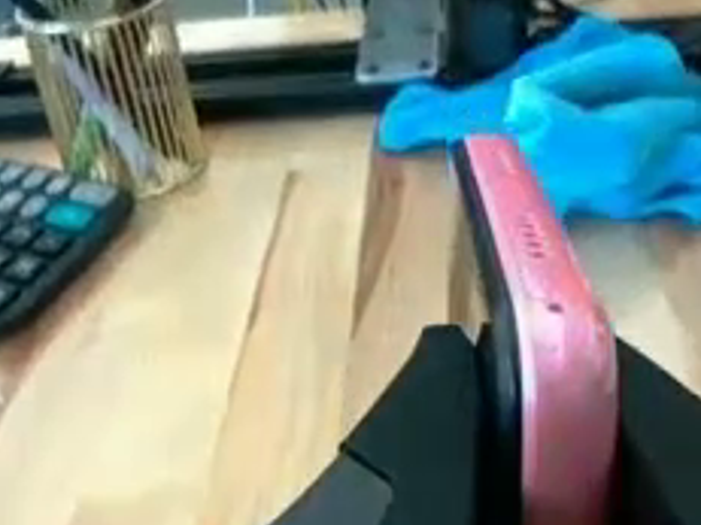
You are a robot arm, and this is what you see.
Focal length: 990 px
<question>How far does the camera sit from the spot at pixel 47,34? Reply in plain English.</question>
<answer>Close to 0.531 m.</answer>
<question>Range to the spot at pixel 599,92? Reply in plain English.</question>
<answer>I'd estimate 0.545 m.</answer>
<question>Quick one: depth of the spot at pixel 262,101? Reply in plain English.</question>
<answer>Somewhere near 0.645 m.</answer>
